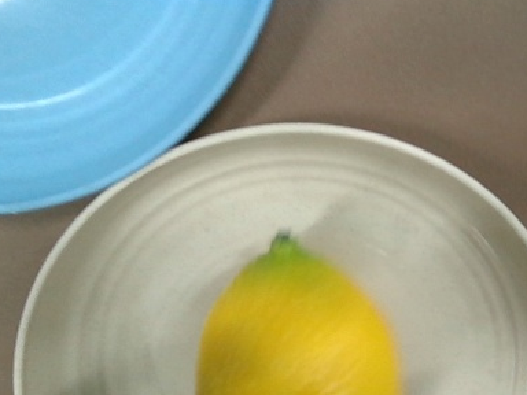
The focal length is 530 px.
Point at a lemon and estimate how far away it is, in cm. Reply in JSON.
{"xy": [297, 384], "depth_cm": 16.0}
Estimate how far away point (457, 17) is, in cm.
17.6
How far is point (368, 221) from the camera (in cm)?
19.2
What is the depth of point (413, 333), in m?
0.205
